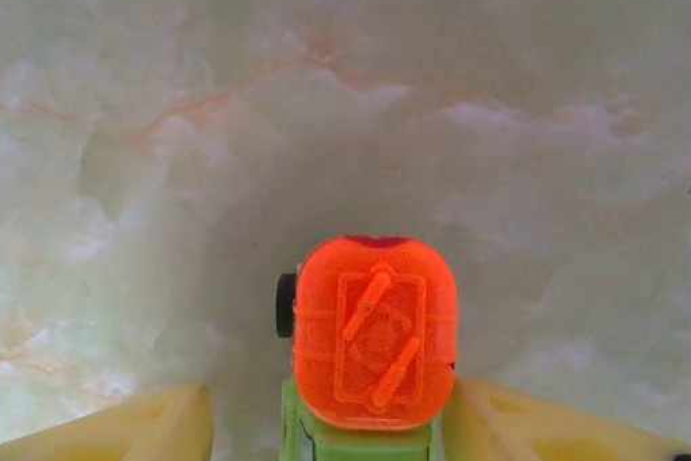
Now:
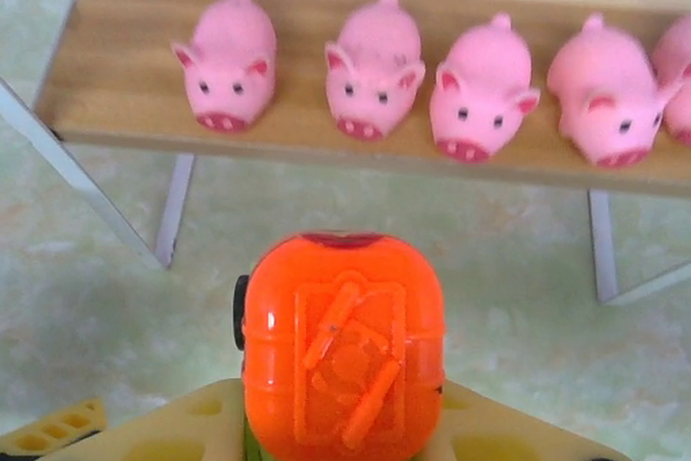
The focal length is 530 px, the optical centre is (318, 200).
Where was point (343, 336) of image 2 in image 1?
moved
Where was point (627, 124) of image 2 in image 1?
out of view
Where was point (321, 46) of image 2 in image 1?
out of view
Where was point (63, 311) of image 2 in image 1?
out of view
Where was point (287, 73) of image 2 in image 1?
out of view
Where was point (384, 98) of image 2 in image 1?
out of view
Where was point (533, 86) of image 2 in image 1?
out of view
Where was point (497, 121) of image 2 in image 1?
out of view
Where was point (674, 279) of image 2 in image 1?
out of view
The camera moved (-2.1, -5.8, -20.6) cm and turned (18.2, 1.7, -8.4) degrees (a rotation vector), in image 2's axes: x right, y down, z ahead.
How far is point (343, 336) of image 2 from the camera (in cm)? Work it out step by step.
Same point in image 1: it moved, so can't triangulate
Estimated depth ≈ 6.4 cm
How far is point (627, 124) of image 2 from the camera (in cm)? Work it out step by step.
Same point in image 1: out of view, so can't triangulate
Estimated depth ≈ 16.6 cm
